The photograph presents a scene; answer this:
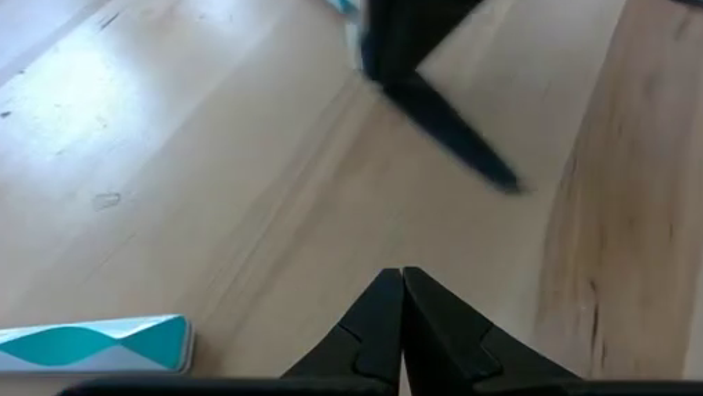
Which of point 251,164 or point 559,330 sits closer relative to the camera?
point 559,330

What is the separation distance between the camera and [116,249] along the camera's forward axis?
146 mm

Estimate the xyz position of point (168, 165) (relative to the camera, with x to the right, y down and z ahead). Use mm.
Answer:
(-66, -12, 165)

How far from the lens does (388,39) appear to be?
158mm

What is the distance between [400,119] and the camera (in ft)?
0.550

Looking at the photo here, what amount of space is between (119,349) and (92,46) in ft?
0.499

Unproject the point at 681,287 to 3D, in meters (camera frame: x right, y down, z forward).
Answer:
(0.094, 0.025, 0.123)

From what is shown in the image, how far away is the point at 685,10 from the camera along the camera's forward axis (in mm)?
189

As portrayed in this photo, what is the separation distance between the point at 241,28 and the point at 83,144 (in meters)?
0.084

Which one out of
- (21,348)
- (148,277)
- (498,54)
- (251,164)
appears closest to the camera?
(21,348)

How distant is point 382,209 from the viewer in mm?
146

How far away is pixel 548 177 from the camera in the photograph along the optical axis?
14.8 centimetres

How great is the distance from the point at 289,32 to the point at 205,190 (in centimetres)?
8.7

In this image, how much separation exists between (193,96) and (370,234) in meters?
0.097

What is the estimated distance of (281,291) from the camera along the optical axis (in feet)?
0.437

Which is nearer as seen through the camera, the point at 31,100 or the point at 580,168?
the point at 580,168

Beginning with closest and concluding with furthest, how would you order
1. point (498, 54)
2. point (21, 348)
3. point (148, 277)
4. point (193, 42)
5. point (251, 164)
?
point (21, 348)
point (148, 277)
point (251, 164)
point (498, 54)
point (193, 42)

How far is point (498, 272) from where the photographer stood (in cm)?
13.1

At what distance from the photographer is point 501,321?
123 mm

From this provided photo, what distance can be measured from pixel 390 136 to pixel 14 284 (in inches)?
5.20

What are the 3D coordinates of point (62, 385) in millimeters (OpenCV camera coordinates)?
(-79, 52, 123)

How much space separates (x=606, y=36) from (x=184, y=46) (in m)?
0.181

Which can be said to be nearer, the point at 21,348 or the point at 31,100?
the point at 21,348
